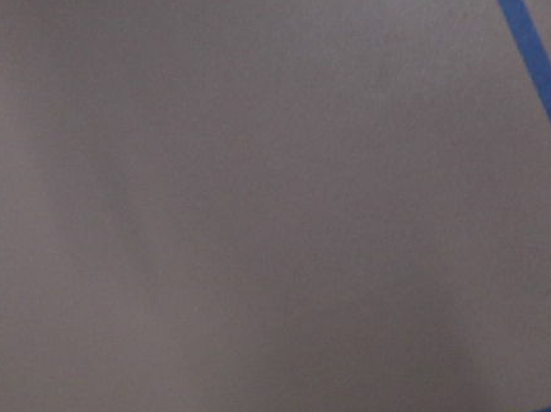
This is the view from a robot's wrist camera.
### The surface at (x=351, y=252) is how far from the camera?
Approximately 10.9 in

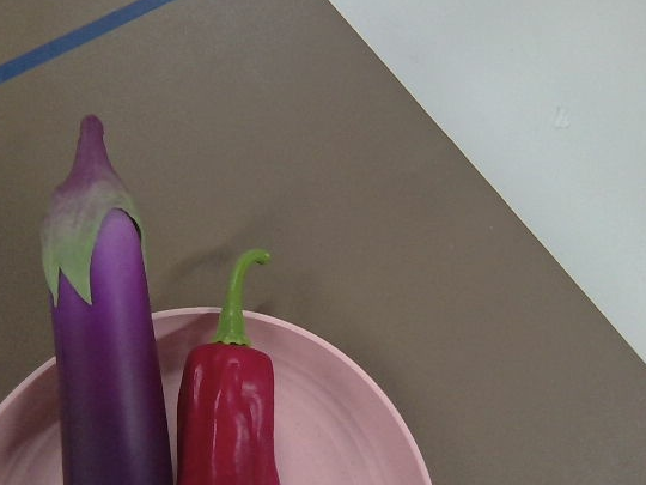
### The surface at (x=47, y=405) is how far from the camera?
Approximately 9.0 in

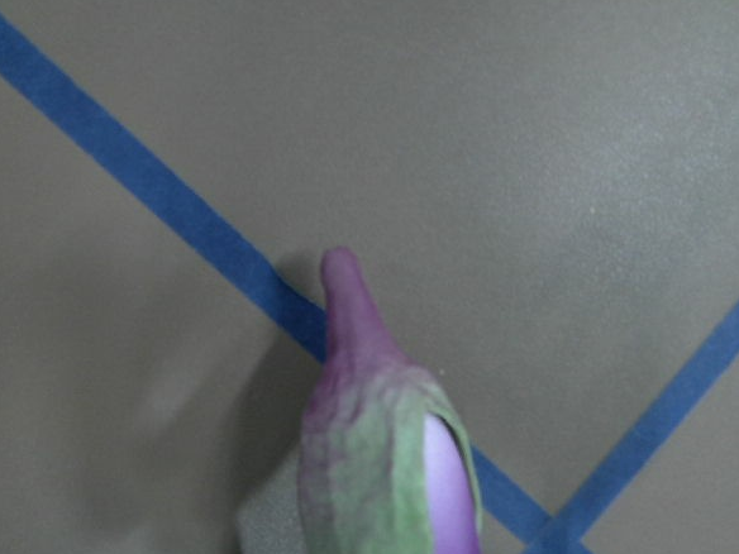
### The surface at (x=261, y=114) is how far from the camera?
Approximately 5.4 in

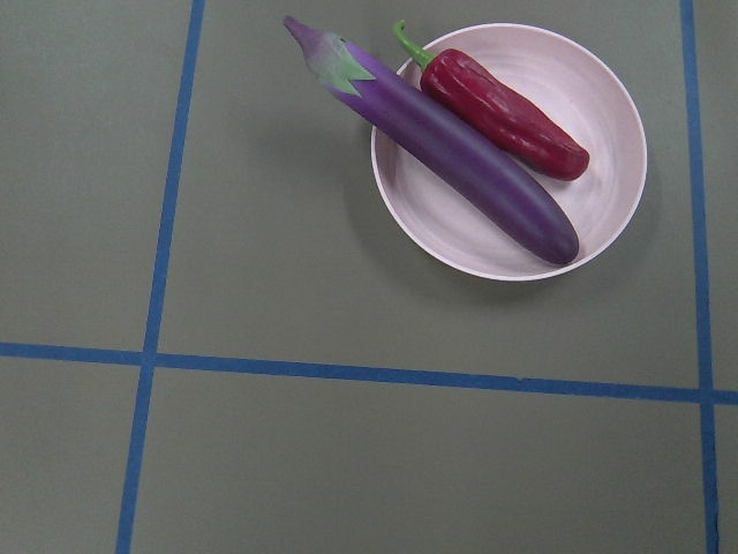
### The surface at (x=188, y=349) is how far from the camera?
Approximately 15.4 in

